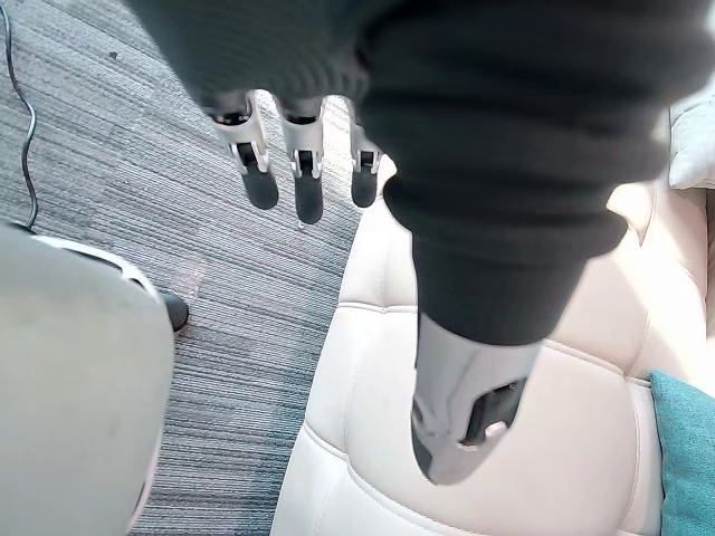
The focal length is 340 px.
In the real scene, the spot at <59, 467> and the spot at <129, 342> are separated by 4.3 centimetres, point to point.
Measured from the camera, the spot at <512, 392> is 7.1 centimetres away.
The range from the camera to the spot at <553, 367> is 33.1 centimetres.
Measured from the camera, the spot at <129, 342> is 12.9 centimetres away.
Seen from the camera, the spot at <106, 26> lies further off than the spot at <59, 467> by about 41.6 centimetres.
The distance from the camera to the spot at <456, 322> is 6.4 centimetres.
The spot at <106, 26> lies at a distance from the spot at <79, 404> of about 67.0 centimetres.
Measured from the camera, the spot at <79, 404> is 10.9 centimetres away.
